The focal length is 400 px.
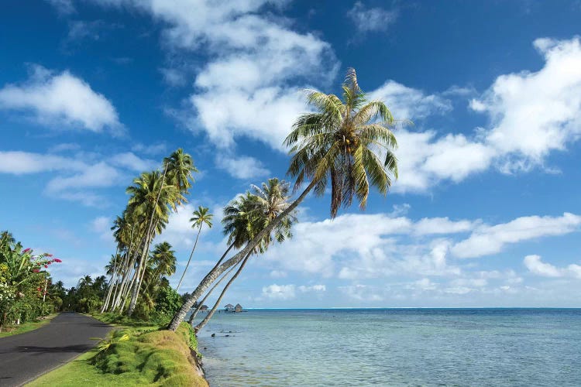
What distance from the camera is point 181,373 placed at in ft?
37.9

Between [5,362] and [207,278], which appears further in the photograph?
[207,278]

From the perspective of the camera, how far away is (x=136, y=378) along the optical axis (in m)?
11.8

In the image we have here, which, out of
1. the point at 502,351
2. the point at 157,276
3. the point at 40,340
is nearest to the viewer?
the point at 40,340

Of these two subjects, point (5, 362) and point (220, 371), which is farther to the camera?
point (220, 371)

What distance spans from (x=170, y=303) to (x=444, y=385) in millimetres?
29980

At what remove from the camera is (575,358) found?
31.2m

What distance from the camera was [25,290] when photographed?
29812mm

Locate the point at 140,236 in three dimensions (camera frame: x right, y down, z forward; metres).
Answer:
(-19.85, 5.69, 53.03)

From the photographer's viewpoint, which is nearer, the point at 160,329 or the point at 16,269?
the point at 160,329

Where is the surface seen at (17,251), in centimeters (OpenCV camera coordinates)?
(-2035, 430, 2984)

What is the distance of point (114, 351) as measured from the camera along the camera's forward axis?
14445 mm

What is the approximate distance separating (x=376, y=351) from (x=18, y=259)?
29.4 meters

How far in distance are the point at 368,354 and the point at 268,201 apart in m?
15.1

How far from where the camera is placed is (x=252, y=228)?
35.0 meters

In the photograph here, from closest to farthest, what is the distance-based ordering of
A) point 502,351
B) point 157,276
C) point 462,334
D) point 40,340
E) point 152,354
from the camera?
point 152,354 → point 40,340 → point 502,351 → point 462,334 → point 157,276

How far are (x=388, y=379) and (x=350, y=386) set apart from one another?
11.1 ft

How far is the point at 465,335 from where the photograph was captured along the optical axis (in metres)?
54.0

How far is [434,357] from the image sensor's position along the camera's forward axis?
31.6 m

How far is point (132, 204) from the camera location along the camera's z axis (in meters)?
45.6

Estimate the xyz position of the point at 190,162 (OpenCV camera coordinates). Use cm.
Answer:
(-1134, -355, 4528)

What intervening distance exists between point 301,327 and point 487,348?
42274mm

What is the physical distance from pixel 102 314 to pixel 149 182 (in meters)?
22.7
